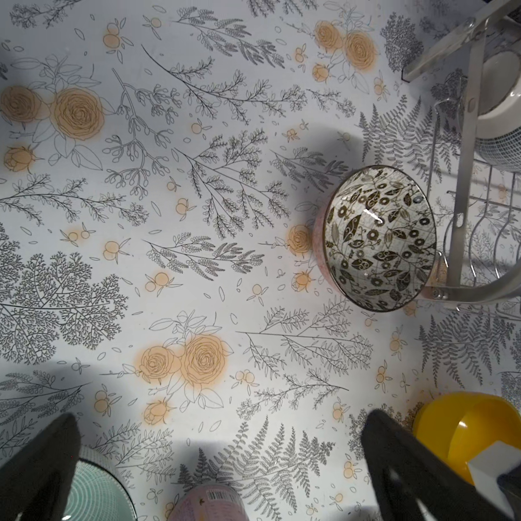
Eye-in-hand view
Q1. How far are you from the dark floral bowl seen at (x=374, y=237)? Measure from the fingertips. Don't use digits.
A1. Two hundred sixty-nine millimetres.

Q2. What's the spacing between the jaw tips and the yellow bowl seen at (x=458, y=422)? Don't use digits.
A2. Three hundred eleven millimetres.

